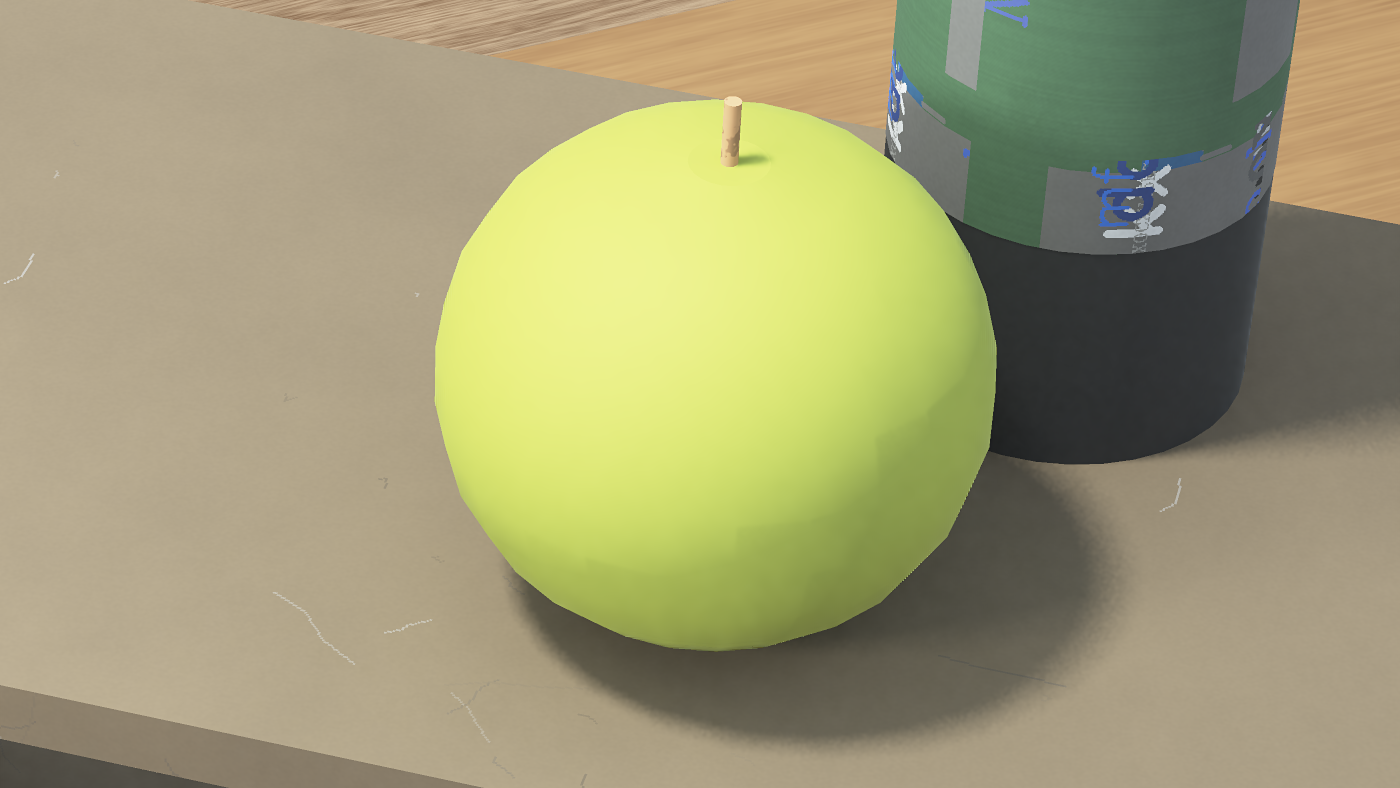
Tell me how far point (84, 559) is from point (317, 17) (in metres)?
2.15

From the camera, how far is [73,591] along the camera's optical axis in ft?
2.28

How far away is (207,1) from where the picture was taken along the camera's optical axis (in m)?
2.84

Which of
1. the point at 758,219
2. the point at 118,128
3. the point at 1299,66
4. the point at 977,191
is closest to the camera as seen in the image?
the point at 758,219

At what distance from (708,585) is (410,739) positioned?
5.1 centimetres

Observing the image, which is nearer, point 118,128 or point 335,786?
point 335,786

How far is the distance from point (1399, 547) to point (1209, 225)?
0.06 m

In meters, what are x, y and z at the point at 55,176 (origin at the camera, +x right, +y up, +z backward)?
(-0.106, 0.036, -0.778)

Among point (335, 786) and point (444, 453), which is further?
point (444, 453)

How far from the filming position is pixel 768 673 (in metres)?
0.69

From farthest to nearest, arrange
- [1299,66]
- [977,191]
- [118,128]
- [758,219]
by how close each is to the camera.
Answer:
[1299,66], [118,128], [977,191], [758,219]

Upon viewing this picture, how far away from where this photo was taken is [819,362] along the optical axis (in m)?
0.65

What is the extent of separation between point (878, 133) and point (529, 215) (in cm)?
14.9

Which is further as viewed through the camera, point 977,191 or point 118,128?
point 118,128

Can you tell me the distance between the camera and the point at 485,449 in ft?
2.17

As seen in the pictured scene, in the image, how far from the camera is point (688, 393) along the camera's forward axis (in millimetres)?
642

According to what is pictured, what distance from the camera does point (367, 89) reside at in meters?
0.80

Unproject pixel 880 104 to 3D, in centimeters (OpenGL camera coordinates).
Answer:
(5.6, 9.0, -148.0)

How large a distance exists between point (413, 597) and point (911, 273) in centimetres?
9.5

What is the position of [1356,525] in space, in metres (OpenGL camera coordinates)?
(0.100, -0.020, -0.721)

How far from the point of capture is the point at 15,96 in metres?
0.80

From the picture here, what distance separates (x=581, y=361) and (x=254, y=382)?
0.10 meters

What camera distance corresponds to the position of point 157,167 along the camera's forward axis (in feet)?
2.56
